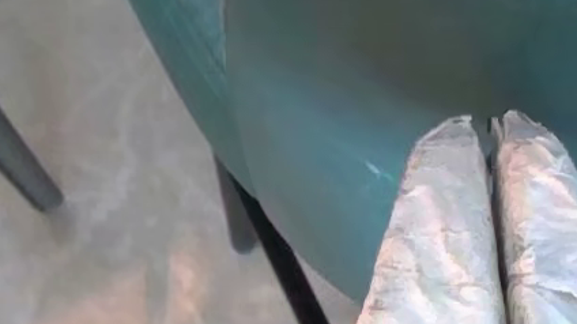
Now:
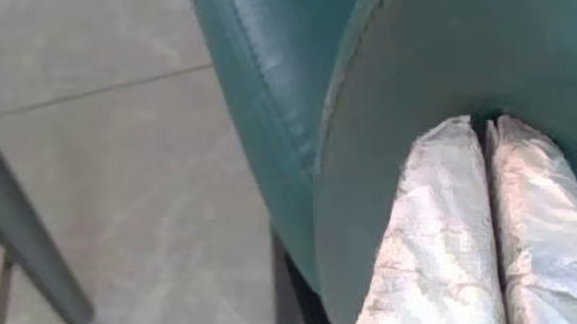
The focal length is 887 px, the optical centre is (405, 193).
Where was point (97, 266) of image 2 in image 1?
[61, 152]
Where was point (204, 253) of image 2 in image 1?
[165, 134]
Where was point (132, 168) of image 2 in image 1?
[89, 56]
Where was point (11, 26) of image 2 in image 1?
out of view
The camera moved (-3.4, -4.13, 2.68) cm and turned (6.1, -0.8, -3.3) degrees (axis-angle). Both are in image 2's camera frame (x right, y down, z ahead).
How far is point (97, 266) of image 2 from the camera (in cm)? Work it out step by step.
Same point in image 1: (61, 152)
Lens distortion: small
Without the rotation = (61, 152) rotated by (-6.1, 0.8, 3.3) degrees = (76, 227)
Parallax in y = 227 - 266 = -39 px
Pixels from centre = 227 - 193 = 34 px
Depth = (focal length * move down - pixels from centre * move ahead) / parallax = (887 * (-4.13) - 34 * 2.68) / (-39) = (-3663.31 - 91.12) / (-39) = -3754.43 / (-39) = 96.3 cm
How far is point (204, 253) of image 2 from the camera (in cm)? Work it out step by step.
Same point in image 1: (165, 134)
Lens distortion: small
Without the rotation = (165, 134) rotated by (-6.1, 0.8, 3.3) degrees = (180, 215)
Parallax in y = 215 - 253 = -38 px
Pixels from centre = 215 - 193 = 22 px
Depth = (focal length * move down - pixels from centre * move ahead) / parallax = (887 * (-4.13) - 22 * 2.68) / (-38) = (-3663.31 - 58.96) / (-38) = -3722.27 / (-38) = 98.0 cm
